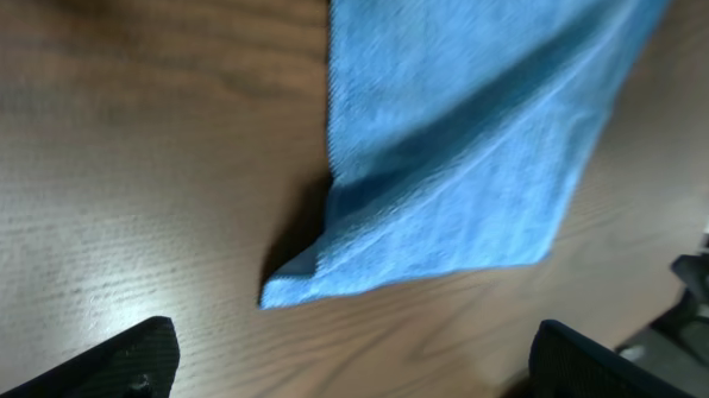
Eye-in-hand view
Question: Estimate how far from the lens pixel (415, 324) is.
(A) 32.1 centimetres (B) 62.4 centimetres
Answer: A

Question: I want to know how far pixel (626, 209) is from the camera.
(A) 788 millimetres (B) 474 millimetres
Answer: B

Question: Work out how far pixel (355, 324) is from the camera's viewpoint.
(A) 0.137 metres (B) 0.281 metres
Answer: B

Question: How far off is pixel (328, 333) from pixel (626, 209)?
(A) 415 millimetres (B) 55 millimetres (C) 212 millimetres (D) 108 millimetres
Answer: A

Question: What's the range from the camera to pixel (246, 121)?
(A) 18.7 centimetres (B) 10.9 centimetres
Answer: A

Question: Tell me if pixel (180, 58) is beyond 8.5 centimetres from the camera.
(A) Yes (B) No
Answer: A

